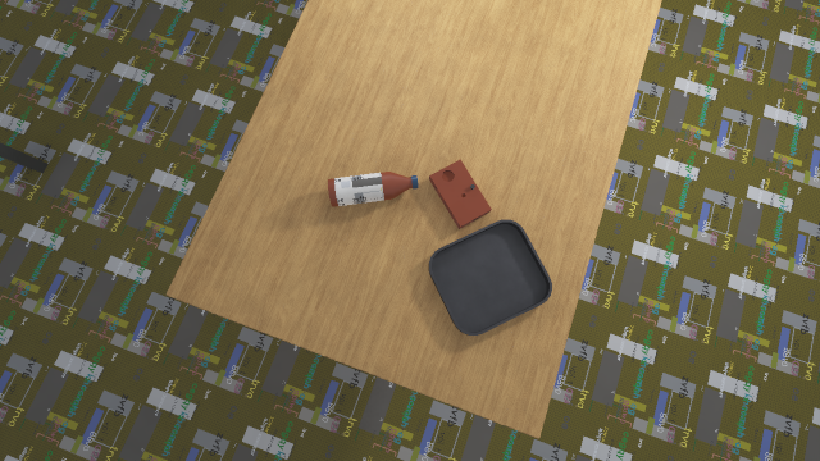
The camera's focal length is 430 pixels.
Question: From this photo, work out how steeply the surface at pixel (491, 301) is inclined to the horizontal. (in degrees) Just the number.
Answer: 0

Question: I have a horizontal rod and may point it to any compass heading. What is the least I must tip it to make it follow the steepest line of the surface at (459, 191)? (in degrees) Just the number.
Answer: 2

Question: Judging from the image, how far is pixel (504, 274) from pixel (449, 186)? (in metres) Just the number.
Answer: 0.233

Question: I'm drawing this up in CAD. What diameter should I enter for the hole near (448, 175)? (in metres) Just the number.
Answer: 0.028

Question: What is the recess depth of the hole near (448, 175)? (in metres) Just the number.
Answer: 0.008

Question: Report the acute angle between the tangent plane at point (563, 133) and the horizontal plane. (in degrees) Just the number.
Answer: 0

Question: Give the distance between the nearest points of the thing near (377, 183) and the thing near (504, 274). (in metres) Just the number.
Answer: 0.143

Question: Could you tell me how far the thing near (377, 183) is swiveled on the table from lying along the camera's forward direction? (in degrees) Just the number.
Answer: 82

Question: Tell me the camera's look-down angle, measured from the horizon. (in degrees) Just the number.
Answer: 78

